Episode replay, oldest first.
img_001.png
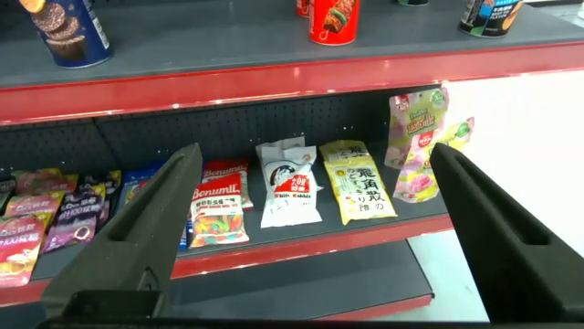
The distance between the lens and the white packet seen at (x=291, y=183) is 73.8 centimetres.
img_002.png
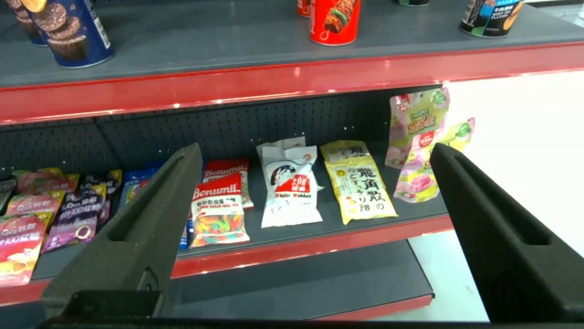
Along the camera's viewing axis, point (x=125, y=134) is 77.9 centimetres out.
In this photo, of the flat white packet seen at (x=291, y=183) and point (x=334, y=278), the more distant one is point (x=334, y=278).
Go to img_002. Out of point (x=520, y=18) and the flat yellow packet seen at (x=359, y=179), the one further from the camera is the flat yellow packet seen at (x=359, y=179).
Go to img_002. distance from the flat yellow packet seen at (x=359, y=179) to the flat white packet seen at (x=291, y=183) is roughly 19.4 centimetres
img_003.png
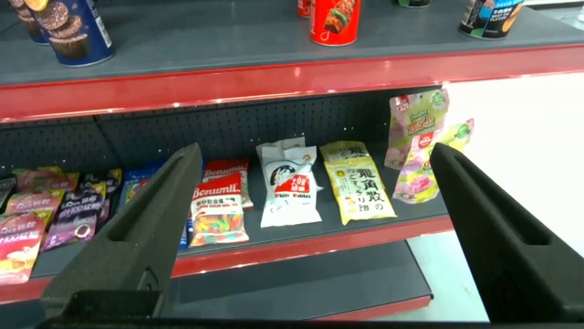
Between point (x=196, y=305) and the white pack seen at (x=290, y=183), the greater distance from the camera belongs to point (x=196, y=305).
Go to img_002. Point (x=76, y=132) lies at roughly 75.2 centimetres from the camera.
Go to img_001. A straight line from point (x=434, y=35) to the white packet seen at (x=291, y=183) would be 43.9 centimetres long.
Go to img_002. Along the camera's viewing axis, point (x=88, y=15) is 34.7 centimetres out.
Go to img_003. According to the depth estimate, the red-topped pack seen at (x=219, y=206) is 70.8 centimetres from the camera.
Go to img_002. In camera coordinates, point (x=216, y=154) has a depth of 87.1 centimetres.
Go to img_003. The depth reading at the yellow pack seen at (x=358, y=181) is 79.7 centimetres.
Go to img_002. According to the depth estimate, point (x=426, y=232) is 76.2 centimetres from the camera.
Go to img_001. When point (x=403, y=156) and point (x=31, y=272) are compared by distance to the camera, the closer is point (x=31, y=272).
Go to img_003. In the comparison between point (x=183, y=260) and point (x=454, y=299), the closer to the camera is point (x=183, y=260).
